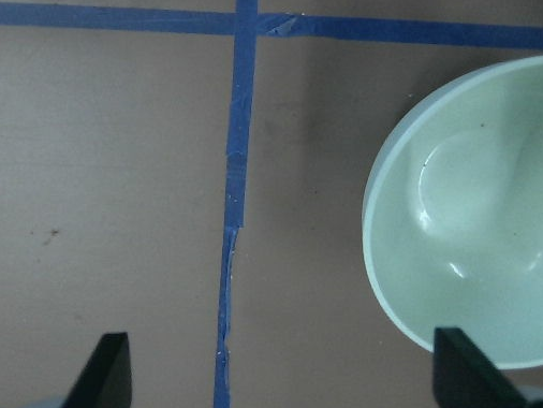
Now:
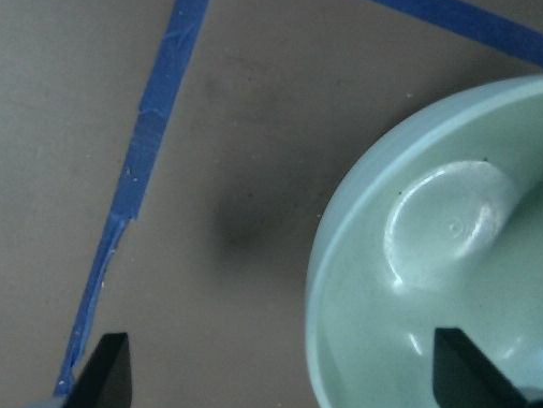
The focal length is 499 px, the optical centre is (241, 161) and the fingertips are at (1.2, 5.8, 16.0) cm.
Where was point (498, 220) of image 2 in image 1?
[506, 167]
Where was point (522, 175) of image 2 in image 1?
[516, 130]
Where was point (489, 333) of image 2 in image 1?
[523, 253]
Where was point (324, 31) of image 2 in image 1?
[336, 70]
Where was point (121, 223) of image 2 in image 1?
[234, 232]
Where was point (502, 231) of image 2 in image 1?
[513, 174]
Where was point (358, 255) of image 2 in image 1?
[398, 216]
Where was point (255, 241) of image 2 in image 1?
[327, 224]
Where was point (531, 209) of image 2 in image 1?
[533, 153]
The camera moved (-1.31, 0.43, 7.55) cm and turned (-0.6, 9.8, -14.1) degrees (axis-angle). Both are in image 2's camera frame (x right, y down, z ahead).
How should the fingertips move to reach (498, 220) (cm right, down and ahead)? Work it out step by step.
In image 1: (506, 167)
Lens distortion: small
Corrected for the turn = (506, 167) rotated by (0.6, -9.8, 14.1) degrees = (397, 211)
Parallax in x = 397 - 498 = -101 px
Pixels from centre = 397 - 241 = 156 px
Depth = (focal length * move right - pixels from centre * move ahead) / parallax = (499 * (-1.31) - 156 * 7.55) / (-101) = (-653.69 - 1177.8) / (-101) = -1831.49 / (-101) = 18.1 cm
Right of the camera = (x - centre x) * depth / focal length = (498 - 241) * 18.1 / 499 = 9.3 cm
Down from the camera = (y - centre y) * depth / focal length = (220 - 161) * 18.1 / 499 = 2.1 cm
Offset = (right, down, depth) - fingertips = (9.3, 2.1, 18.1) - (1.2, 5.8, 16.0) = (8.1, -3.7, 2.1) cm
Between the fingers? no
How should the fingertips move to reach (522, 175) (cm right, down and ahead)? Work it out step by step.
In image 1: (516, 130)
Lens distortion: small
Corrected for the turn = (516, 130) rotated by (0.6, -9.8, 14.1) degrees = (414, 180)
Parallax in x = 414 - 522 = -108 px
Pixels from centre = 414 - 241 = 173 px
Depth = (focal length * move right - pixels from centre * move ahead) / parallax = (499 * (-1.31) - 173 * 7.55) / (-108) = (-653.69 - 1306.15) / (-108) = -1959.84 / (-108) = 18.1 cm
Right of the camera = (x - centre x) * depth / focal length = (522 - 241) * 18.1 / 499 = 10.2 cm
Down from the camera = (y - centre y) * depth / focal length = (175 - 161) * 18.1 / 499 = 0.5 cm
Offset = (right, down, depth) - fingertips = (10.2, 0.5, 18.1) - (1.2, 5.8, 16.0) = (9.0, -5.3, 2.1) cm
Between the fingers? no
